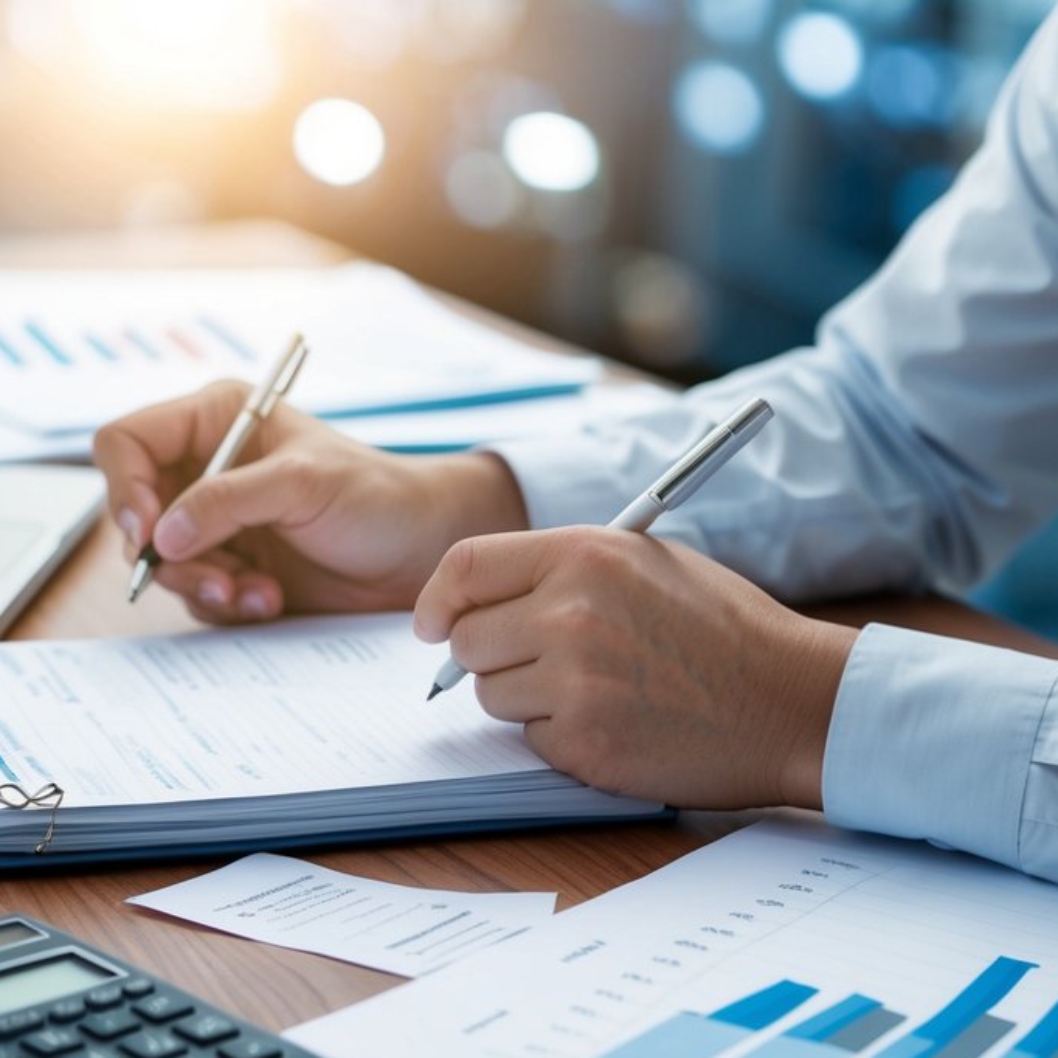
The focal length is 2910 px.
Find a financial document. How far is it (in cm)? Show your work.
Pixel: (346, 912)
Endpoints: (129, 898), (549, 917)
Apparent size = √((549 - 129)² + (917 - 898)²) = 420 px
Actual size ≈ 11.1 cm
Depth = focal length · actual size / apparent size = 2910 · 11.1 / 420 = 76.9 cm
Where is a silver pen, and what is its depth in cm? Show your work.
Pixel: (667, 489)
Endpoints: (430, 692), (768, 407)
Apparent size = √((768 - 430)² + (692 - 407)²) = 442 px
Actual size ≈ 12.9 cm
Depth = focal length · actual size / apparent size = 2910 · 12.9 / 442 = 84.9 cm
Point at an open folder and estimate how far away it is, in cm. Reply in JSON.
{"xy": [203, 743], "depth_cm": 83.2}
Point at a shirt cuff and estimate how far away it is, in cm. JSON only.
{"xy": [936, 740], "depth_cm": 79.5}
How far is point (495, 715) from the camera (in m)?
0.834
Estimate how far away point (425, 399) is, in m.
1.228
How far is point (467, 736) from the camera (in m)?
0.842
